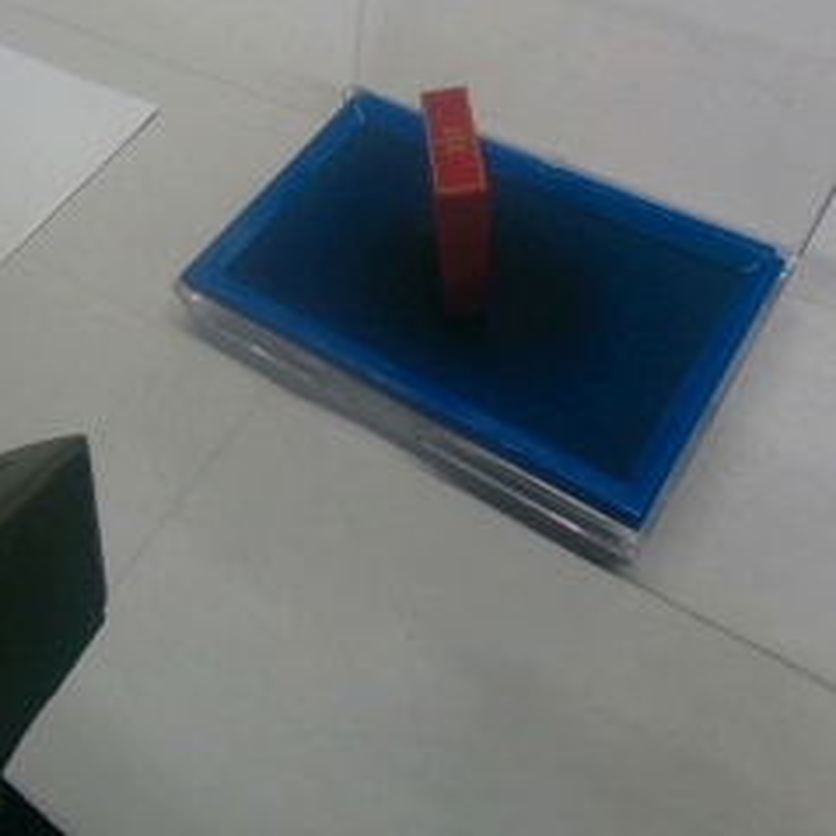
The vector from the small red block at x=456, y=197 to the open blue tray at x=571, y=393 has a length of 53 mm.
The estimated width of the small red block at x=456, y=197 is 11 mm.
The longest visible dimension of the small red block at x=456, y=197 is 51 mm.
